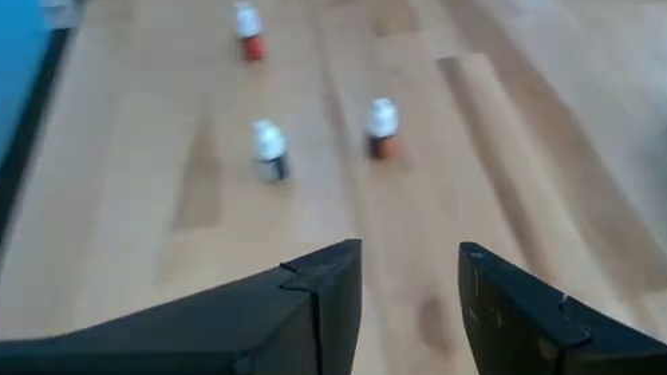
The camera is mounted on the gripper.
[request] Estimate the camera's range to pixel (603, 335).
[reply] ~58 mm
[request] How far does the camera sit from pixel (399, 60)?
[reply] ~369 mm
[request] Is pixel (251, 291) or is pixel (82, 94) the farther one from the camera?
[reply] pixel (82, 94)
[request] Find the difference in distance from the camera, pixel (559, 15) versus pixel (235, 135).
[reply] ~62 mm
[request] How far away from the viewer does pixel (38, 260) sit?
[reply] ~281 mm
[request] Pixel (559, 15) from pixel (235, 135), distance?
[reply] ~319 mm
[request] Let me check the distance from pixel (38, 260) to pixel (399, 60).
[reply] ~294 mm
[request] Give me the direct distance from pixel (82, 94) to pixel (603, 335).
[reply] ~405 mm
